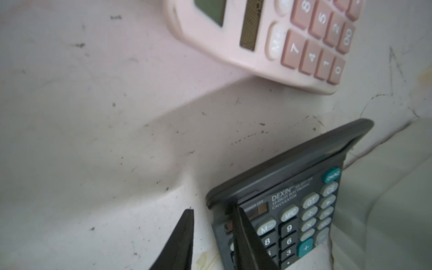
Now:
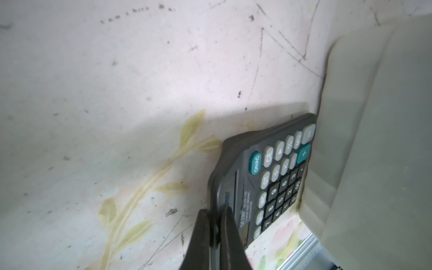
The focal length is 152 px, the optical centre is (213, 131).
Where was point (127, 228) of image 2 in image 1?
out of view
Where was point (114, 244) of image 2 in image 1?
out of view
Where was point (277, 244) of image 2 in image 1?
out of view
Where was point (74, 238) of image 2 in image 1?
out of view
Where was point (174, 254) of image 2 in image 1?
out of view
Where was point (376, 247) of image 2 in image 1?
out of view
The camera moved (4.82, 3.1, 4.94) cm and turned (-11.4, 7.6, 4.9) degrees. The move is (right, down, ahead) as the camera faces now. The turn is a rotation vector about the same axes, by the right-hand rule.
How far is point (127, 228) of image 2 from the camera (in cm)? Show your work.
Same point in image 1: out of view, so can't triangulate
Depth: about 11.1 cm
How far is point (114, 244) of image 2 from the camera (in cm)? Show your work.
Same point in image 1: out of view, so can't triangulate
Depth: about 11.0 cm
